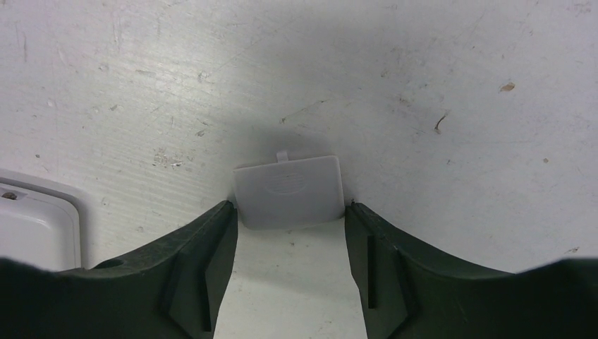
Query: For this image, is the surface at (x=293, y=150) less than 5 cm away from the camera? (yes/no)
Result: No.
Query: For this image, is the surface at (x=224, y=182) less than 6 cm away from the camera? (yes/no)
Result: No.
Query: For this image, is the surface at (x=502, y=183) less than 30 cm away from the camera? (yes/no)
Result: Yes.
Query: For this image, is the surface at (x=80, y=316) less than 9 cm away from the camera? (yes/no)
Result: Yes.
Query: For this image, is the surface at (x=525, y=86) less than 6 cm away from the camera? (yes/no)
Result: No.
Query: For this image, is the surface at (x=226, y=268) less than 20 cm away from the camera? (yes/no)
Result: Yes.
